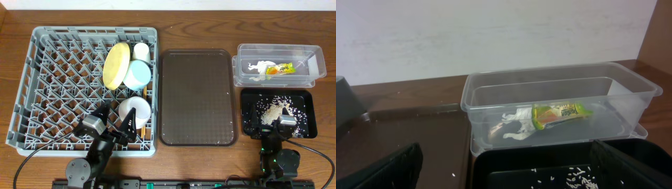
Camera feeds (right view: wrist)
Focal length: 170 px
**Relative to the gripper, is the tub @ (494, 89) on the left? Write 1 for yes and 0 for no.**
1

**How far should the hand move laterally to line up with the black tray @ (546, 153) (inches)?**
Right by 2.6 inches.

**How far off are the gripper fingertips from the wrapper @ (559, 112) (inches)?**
Roughly 7.8 inches.

